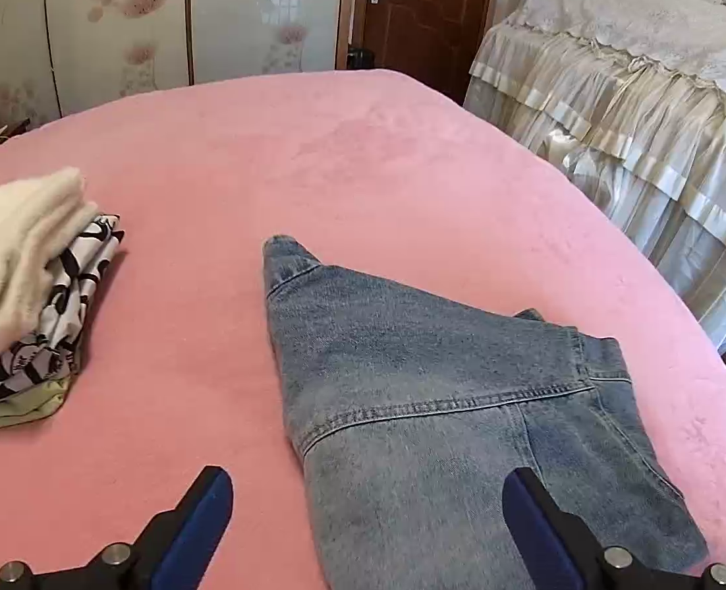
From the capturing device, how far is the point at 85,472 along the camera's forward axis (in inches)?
9.12

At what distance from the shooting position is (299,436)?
249 mm

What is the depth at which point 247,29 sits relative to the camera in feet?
5.116

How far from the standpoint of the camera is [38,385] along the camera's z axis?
0.267 metres

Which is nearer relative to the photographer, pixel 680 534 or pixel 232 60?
pixel 680 534

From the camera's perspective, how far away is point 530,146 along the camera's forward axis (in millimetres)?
1270

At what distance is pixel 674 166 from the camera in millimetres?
789

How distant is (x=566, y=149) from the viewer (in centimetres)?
112.8

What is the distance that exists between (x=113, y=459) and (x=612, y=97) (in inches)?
54.31

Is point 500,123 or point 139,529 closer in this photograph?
point 139,529

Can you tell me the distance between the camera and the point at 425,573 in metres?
0.176

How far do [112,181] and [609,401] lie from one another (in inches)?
30.26

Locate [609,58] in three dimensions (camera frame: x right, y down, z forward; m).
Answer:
(0.775, -0.813, 0.977)

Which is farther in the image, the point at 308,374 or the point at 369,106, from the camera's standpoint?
the point at 369,106

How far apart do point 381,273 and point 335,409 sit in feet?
0.648

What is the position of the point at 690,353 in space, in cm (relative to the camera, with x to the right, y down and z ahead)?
(40.0, 5.0, 37.4)

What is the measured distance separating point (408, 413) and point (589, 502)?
0.158 m

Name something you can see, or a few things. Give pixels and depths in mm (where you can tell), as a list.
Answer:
- draped bed (694, 117)
- pink bed cover (299, 183): 562 mm
